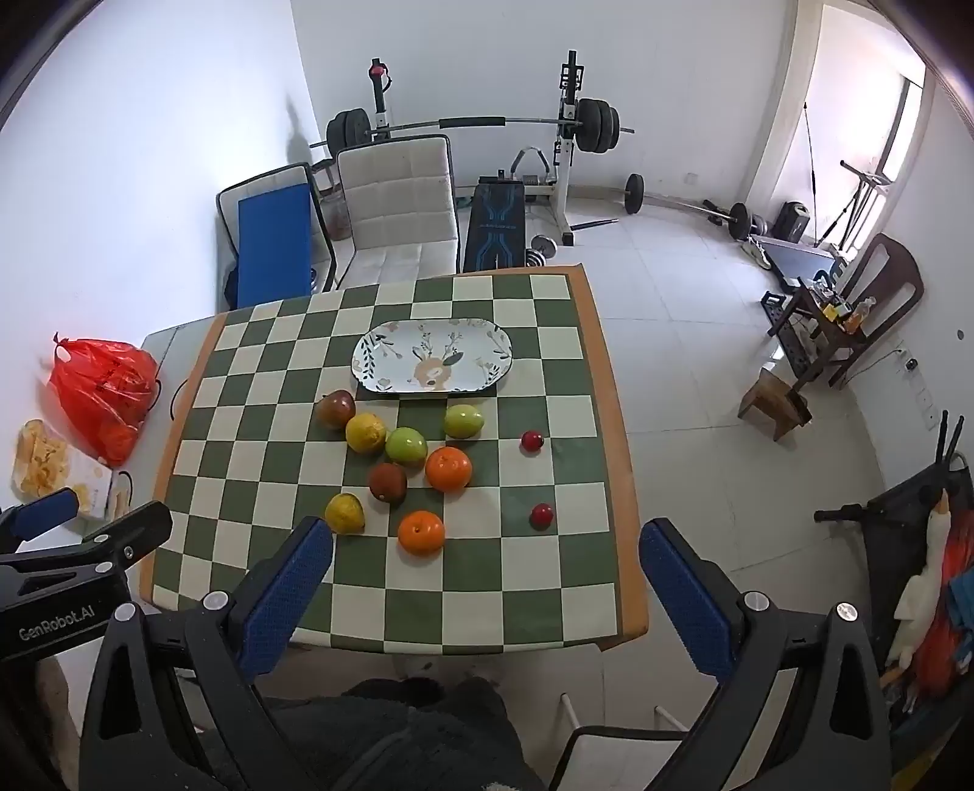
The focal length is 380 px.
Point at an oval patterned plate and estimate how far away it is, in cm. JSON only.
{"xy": [411, 355], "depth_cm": 63.9}
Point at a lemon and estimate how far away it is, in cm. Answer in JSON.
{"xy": [343, 512], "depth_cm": 46.4}
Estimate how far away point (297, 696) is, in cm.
88.1
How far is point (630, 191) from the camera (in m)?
2.02
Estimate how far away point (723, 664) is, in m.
0.06
